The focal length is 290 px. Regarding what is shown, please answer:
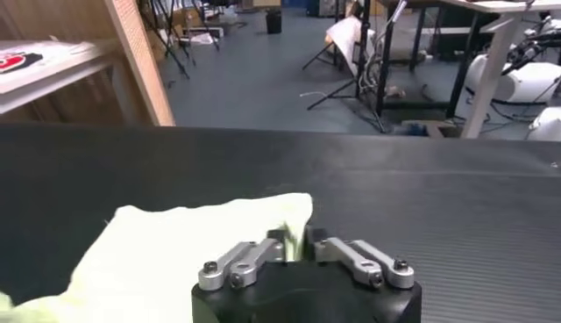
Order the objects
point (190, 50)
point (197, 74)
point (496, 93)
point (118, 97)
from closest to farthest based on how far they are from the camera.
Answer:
point (118, 97) < point (496, 93) < point (197, 74) < point (190, 50)

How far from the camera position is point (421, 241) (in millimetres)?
215

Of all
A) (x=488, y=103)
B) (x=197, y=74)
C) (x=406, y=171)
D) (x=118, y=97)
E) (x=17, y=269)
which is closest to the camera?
(x=17, y=269)

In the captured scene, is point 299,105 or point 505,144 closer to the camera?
point 505,144

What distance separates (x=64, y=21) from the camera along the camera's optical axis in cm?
114.0

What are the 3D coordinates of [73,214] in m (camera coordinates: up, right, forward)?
(-0.045, -0.191, 0.261)

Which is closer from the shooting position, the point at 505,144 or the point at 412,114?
the point at 505,144

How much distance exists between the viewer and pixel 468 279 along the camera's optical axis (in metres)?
0.189

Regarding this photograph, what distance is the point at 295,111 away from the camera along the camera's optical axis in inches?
89.40

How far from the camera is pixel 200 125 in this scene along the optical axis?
2180mm

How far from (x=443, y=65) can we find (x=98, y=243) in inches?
134.31

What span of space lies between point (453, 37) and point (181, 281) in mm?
3766

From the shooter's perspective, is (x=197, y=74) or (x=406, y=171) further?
(x=197, y=74)

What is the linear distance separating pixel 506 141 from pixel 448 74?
2.865m

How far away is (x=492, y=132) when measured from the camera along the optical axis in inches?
71.09

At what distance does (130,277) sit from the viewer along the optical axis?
22.7 cm

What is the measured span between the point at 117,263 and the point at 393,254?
0.218 m

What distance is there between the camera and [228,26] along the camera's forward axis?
5131mm

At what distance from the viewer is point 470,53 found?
1.751 metres

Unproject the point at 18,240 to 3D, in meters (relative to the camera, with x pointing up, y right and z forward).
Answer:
(-0.063, -0.221, 0.240)

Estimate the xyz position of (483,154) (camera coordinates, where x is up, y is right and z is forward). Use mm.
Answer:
(11, 209, 298)

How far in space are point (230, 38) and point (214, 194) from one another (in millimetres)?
4738

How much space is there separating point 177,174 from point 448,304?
0.258 m
